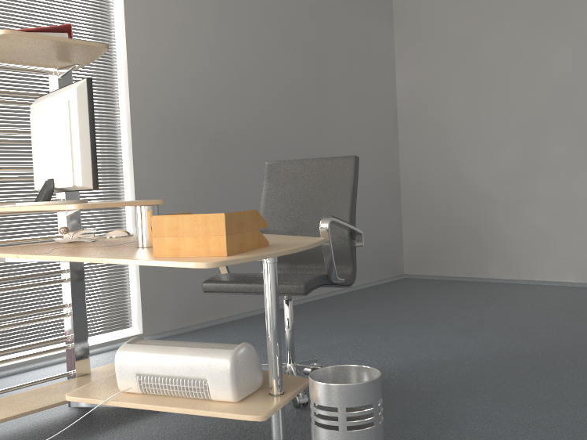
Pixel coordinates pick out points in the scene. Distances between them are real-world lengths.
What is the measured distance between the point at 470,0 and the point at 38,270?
4.30 m

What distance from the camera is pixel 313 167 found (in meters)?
3.31

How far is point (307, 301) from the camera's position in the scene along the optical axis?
552 centimetres

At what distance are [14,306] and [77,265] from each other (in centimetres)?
99

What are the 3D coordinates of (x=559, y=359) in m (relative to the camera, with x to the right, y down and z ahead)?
(1.31, 0.69, 3.41)

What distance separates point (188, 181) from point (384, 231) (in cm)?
241

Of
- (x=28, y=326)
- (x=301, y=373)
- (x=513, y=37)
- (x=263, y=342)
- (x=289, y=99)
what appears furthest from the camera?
(x=513, y=37)

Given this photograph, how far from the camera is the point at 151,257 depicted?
6.42 ft

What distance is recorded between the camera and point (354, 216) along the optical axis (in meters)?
3.20

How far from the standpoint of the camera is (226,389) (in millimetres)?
2038

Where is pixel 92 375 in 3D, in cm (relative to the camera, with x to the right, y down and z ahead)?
(-87, 67, 303)

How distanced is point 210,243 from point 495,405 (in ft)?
5.01

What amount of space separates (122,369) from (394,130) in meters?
4.81

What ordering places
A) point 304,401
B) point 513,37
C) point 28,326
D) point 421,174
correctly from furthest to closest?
1. point 421,174
2. point 513,37
3. point 28,326
4. point 304,401

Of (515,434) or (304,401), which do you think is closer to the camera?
(515,434)

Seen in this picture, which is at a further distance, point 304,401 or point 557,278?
point 557,278

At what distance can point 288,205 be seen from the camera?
10.9 feet

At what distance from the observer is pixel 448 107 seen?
6.27 metres

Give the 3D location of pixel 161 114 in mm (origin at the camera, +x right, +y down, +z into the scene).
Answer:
(-846, -675, 4461)

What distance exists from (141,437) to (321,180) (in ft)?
4.56

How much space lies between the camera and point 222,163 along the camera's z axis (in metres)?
4.86

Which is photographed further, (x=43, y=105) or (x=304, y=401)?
(x=304, y=401)

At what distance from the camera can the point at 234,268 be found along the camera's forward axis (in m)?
4.95
